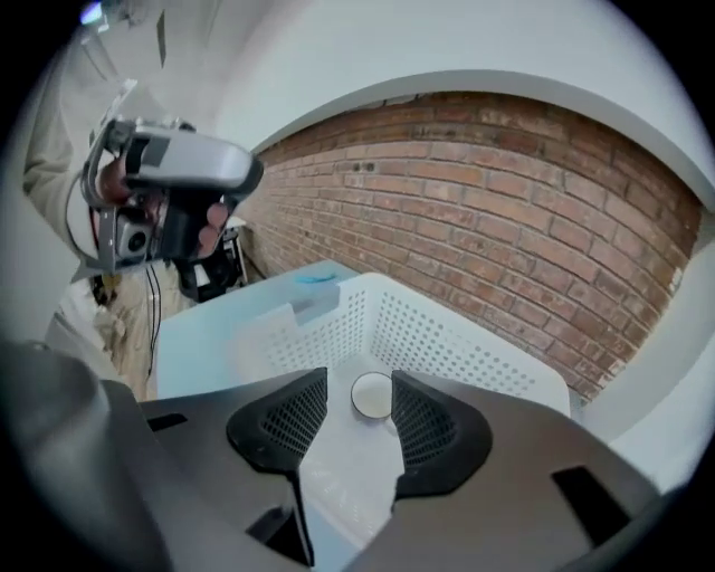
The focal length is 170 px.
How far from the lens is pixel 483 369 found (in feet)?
0.65

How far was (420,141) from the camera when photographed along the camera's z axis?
0.40 meters

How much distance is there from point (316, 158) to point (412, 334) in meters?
0.91

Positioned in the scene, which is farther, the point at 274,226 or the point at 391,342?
the point at 274,226

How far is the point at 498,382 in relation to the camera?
18.3 cm

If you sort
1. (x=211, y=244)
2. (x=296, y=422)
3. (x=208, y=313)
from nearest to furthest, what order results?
(x=296, y=422), (x=211, y=244), (x=208, y=313)

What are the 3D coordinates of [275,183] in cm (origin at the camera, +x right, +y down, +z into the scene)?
(-62.5, -78.5, 108.7)

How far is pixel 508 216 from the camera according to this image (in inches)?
12.75

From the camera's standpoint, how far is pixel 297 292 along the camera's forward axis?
610mm

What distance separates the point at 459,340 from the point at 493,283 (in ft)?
1.02

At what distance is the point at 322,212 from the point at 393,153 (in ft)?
1.54

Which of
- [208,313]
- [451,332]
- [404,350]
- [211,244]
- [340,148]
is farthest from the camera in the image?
[340,148]

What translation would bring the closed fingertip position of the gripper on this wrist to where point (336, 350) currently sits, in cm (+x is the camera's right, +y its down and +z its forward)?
(-3.4, 7.1, 21.0)

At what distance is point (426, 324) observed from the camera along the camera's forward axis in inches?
10.13

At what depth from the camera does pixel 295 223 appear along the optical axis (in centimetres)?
104.5

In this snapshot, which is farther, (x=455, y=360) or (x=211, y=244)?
(x=455, y=360)

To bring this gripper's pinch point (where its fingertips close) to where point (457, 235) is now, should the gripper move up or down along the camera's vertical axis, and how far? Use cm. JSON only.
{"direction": "up", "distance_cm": 20.4}

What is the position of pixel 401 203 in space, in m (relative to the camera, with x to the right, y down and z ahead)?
(0.148, -0.281, 0.524)

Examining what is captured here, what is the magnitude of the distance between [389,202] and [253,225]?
1.89 metres

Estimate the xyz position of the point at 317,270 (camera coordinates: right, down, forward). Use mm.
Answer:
(-184, -74, 762)

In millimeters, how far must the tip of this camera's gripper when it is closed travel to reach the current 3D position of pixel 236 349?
145

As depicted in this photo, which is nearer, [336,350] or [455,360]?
[455,360]

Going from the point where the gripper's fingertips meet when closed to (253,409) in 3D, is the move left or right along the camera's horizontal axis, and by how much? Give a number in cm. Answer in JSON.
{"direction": "left", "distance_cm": 3.6}

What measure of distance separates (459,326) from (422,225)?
15.28 inches

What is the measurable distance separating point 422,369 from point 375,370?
0.11 meters

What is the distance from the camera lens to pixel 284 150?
2.893ft

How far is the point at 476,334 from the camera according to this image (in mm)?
201
